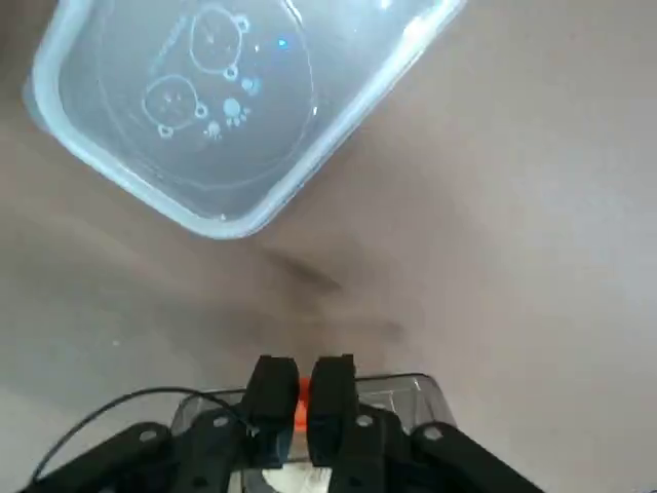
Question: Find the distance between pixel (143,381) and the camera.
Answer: 251 mm

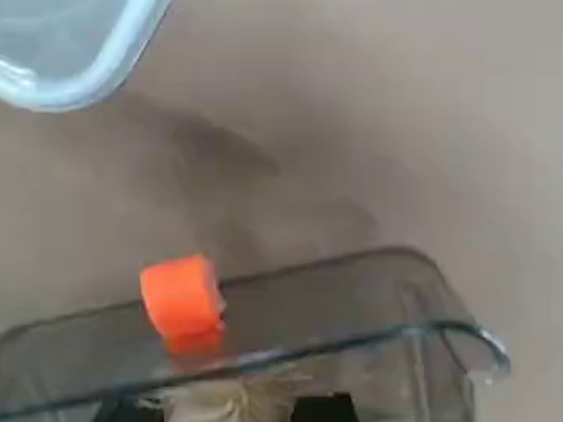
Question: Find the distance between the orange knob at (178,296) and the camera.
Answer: 137 mm

